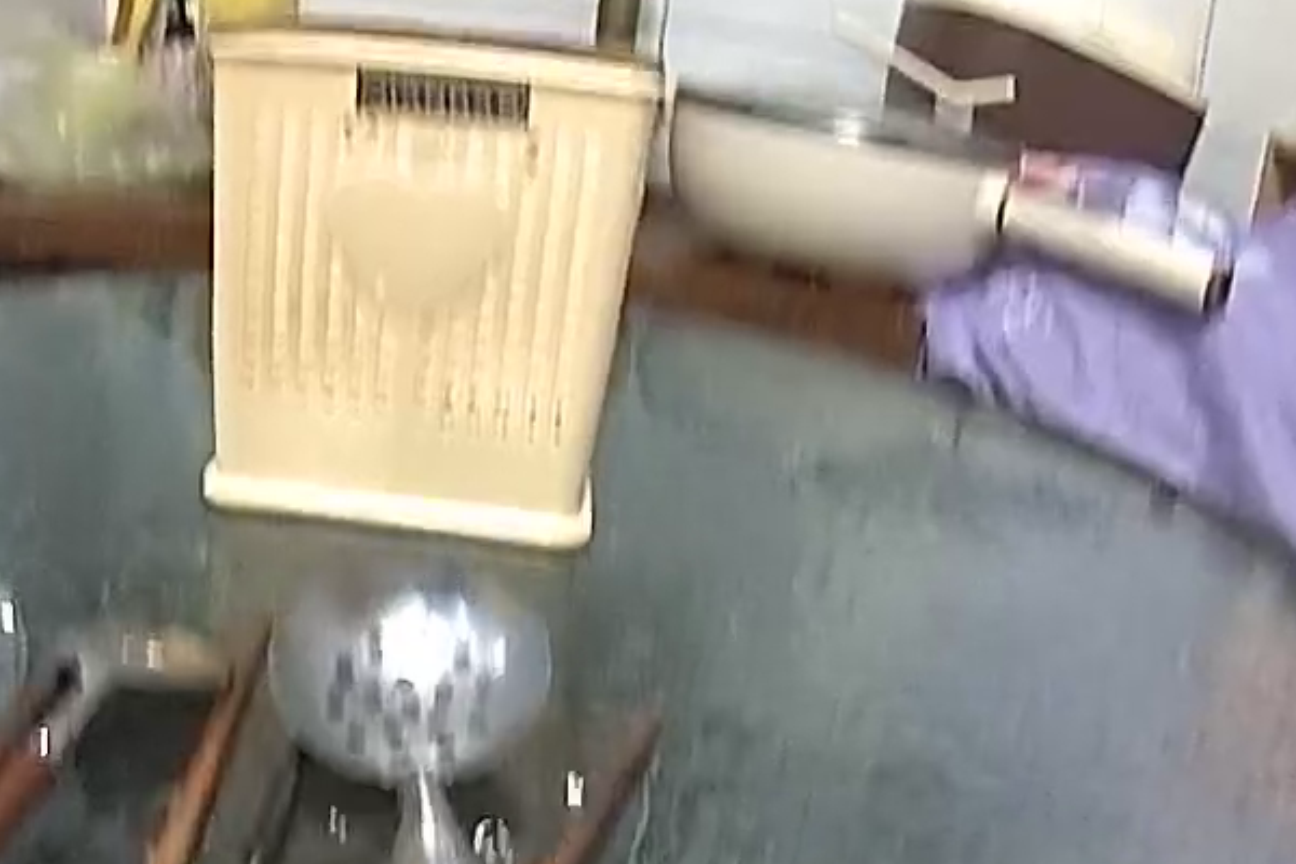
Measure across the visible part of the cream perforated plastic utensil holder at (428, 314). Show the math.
Physical size ≈ 13.8 cm
Edges: (210, 255), (624, 309)
Apparent size = √((624 − 210)² + (309 − 255)²) = 418 px
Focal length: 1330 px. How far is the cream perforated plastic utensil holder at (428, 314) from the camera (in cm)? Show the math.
Depth = focal length × physical size / apparent size = 1330 × 13.8 / 418 = 43.9 cm
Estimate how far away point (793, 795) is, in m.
0.329
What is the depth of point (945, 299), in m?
0.946
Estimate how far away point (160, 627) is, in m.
0.375
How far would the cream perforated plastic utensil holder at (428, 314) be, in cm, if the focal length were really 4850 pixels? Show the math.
Depth = focal length × physical size / apparent size = 4850 × 13.8 / 418 = 160.1 cm
